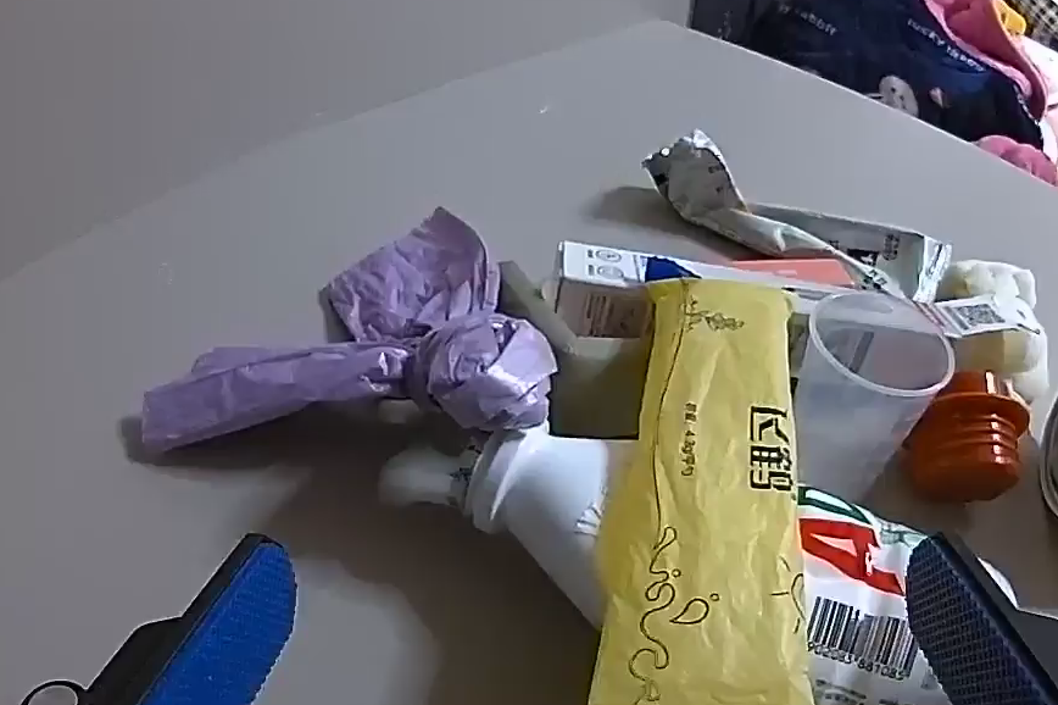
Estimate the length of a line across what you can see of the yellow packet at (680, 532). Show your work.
Real size ~ 4.4 cm
Edges: (602, 526), (798, 541)
Size in pixels = sqrt((798 - 602)**2 + (541 - 526)**2) = 197 px
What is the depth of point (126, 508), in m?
0.193
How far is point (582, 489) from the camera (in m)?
0.176
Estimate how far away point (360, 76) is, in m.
0.377
